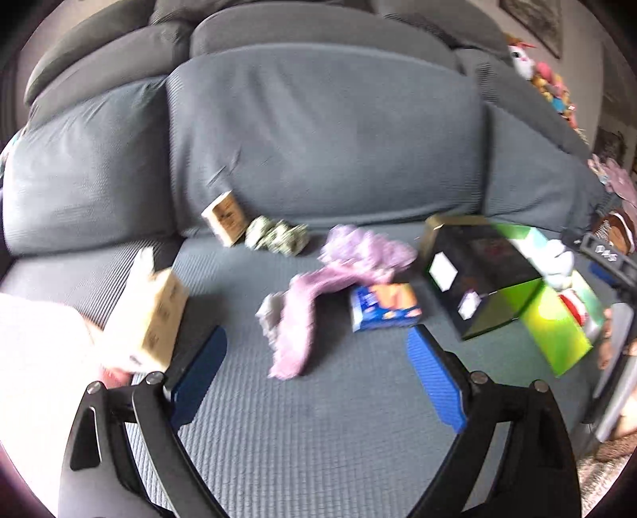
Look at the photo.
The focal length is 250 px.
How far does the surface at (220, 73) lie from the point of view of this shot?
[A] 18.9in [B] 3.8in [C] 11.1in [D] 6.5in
[C] 11.1in

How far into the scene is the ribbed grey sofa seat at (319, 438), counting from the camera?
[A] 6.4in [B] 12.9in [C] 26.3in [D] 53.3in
[A] 6.4in

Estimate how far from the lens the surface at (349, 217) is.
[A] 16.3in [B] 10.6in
[A] 16.3in

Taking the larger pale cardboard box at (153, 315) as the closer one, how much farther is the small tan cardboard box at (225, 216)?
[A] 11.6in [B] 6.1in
[B] 6.1in

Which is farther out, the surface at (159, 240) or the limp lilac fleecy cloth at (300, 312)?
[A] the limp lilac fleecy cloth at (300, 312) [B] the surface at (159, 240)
[B] the surface at (159, 240)

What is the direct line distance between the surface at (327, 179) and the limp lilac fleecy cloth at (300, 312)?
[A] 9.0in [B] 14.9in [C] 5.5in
[A] 9.0in

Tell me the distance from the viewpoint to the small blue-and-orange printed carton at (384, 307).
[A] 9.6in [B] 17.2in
[A] 9.6in

